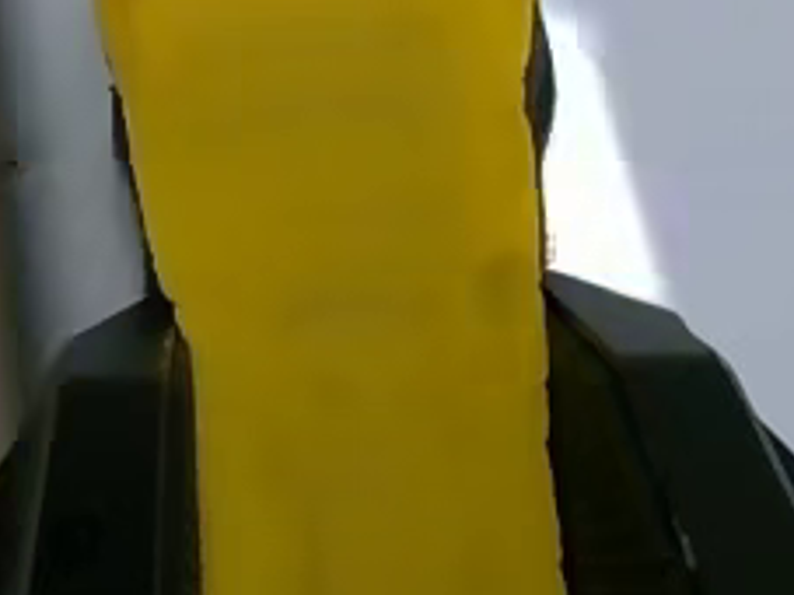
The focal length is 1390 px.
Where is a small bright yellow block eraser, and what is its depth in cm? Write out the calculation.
Pixel: (316, 57)
Edge pixels: (193, 374), (545, 345)
Span in pixels = √((545 − 193)² + (374 − 345)²) = 353 px
Physical span ≈ 2.3 cm
Distance from the camera = focal length × physical span ÷ span in pixels = 1390 × 2.3 ÷ 353 = 9.1 cm
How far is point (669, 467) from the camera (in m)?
0.074
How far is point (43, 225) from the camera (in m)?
0.113
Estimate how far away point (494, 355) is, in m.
0.088
